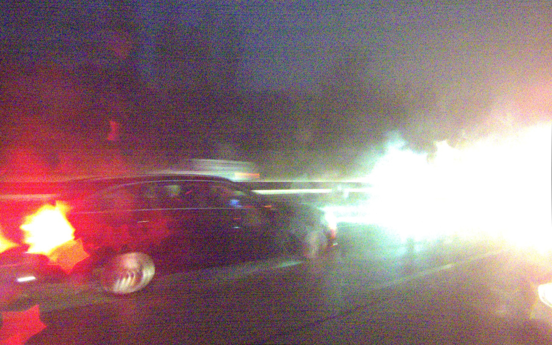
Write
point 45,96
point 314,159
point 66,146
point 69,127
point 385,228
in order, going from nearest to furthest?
point 385,228 → point 45,96 → point 66,146 → point 69,127 → point 314,159

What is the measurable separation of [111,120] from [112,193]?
25.5 metres

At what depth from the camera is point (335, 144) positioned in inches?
1401

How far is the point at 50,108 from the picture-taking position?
21020mm

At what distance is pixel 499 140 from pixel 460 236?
1941 cm

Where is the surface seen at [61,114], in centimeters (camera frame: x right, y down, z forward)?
(-1623, -430, 2124)

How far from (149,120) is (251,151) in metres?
10.3

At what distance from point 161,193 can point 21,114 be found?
1050 inches

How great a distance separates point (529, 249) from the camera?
19.6ft

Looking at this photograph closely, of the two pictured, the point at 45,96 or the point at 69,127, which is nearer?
the point at 45,96

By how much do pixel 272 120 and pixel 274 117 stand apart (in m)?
0.44

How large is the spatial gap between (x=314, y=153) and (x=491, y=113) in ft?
52.8

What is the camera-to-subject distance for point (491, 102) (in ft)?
70.3

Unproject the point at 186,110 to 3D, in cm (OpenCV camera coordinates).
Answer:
(-806, -545, 2498)

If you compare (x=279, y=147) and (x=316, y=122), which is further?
(x=316, y=122)

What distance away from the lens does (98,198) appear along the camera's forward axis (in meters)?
3.46

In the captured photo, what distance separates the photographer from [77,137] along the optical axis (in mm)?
25184

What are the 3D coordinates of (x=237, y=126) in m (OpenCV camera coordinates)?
(-3.93, -4.47, 27.33)

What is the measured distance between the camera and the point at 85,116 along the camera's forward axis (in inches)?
1029

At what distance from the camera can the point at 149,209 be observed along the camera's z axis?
11.6 ft

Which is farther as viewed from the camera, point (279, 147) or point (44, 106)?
point (279, 147)

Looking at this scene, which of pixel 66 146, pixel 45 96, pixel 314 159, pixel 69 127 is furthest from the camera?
pixel 314 159

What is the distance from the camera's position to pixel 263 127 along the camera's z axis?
29.8m
